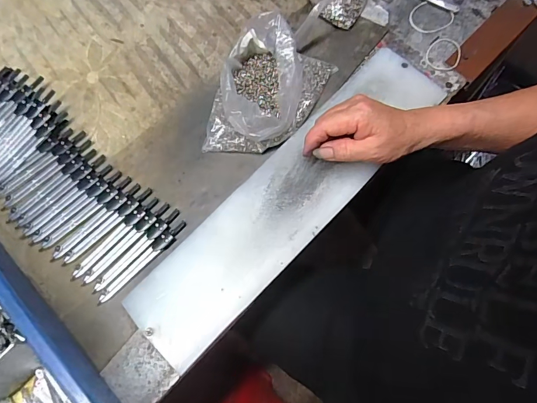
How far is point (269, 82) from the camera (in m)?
0.390
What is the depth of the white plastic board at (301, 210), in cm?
40.3
